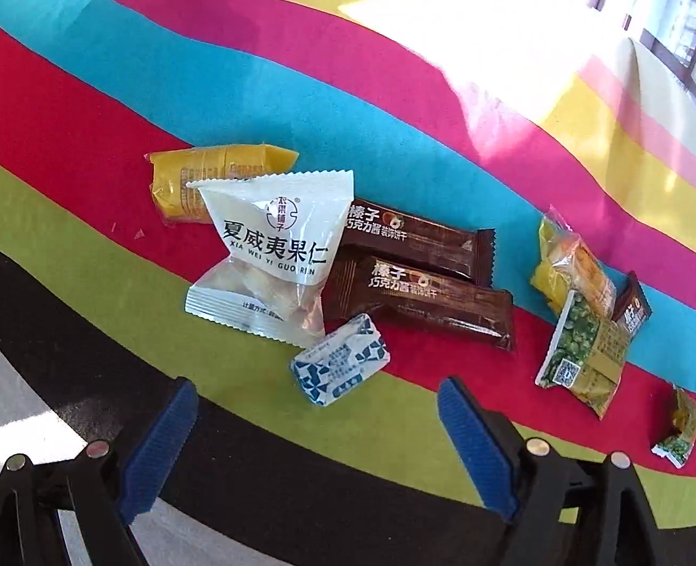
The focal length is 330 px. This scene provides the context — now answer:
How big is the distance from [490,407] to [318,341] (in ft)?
0.280

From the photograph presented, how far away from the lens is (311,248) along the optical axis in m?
0.120

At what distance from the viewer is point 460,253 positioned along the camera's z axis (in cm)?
16.0

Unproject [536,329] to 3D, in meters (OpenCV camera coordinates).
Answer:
(0.108, 0.025, 0.164)

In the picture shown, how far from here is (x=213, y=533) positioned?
0.085m

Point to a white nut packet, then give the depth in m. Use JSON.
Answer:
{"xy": [272, 256], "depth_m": 0.120}

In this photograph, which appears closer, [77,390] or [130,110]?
[77,390]

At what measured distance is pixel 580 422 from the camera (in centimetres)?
13.6

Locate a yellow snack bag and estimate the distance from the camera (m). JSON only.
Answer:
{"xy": [569, 267], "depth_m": 0.146}

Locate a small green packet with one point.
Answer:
(679, 430)

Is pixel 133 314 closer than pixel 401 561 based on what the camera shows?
No

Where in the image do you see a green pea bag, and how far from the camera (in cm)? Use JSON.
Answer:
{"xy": [585, 355], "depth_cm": 13.0}

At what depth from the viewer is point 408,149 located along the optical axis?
0.164 m

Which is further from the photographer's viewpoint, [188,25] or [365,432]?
[188,25]

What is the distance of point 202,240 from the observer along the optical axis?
0.149 m

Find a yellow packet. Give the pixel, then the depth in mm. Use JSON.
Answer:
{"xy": [184, 178], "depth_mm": 121}

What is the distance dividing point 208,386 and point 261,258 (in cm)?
5.4

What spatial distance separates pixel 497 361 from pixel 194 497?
14.6cm

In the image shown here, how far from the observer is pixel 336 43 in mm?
145

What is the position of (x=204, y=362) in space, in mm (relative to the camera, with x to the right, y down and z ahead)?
(-58, 32, 122)

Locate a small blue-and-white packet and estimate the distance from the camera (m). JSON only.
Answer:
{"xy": [339, 359], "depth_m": 0.117}

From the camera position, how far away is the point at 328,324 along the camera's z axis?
0.137 metres

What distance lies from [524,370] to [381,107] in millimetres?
154
